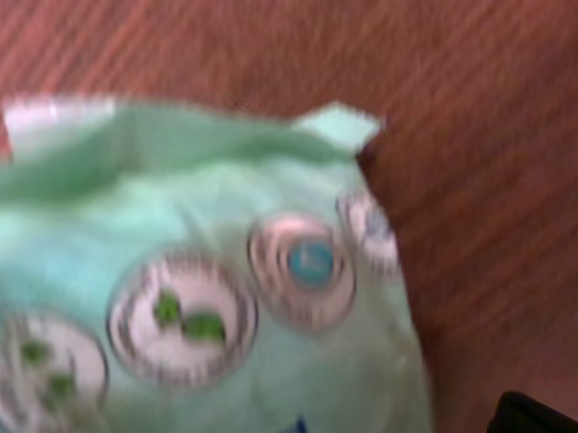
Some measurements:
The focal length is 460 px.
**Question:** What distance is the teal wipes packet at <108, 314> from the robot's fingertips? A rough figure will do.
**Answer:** 6 cm

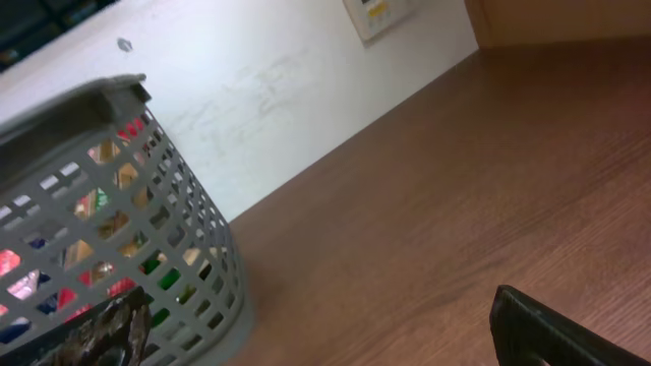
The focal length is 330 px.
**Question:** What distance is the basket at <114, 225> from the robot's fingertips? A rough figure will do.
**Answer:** 23 cm

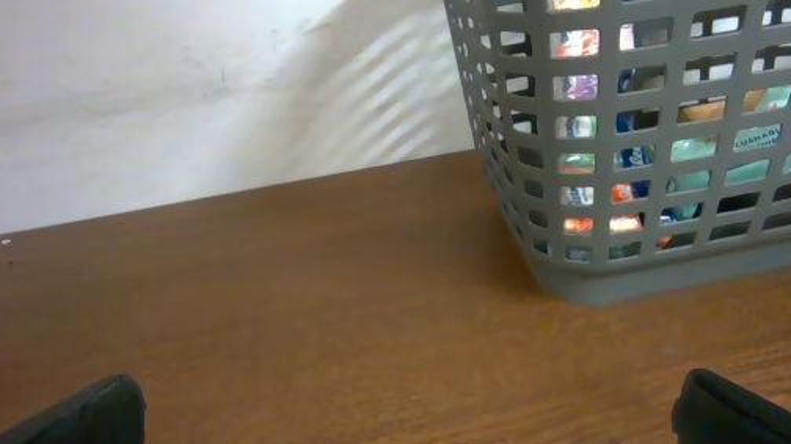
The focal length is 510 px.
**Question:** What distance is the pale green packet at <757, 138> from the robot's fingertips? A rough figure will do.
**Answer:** 29 cm

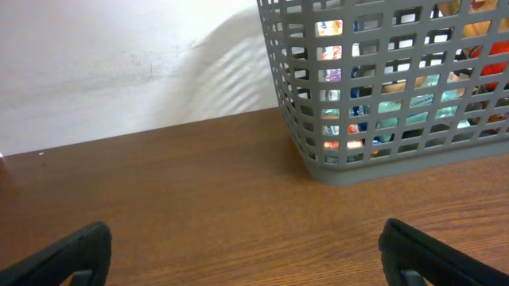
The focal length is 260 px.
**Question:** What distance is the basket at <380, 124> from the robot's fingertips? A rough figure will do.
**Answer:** 27 cm

